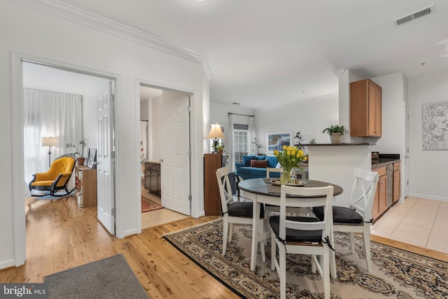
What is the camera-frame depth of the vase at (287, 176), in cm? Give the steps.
Edge pixels: (282, 167), (282, 184)
Physical size across the view ≈ 18.1 cm
Size in the image = 184 − 167 = 17 px
Focal length ≈ 200 px
Depth = focal length × physical size / size in the image = 200 × 18.1 / 17 = 212.9 cm
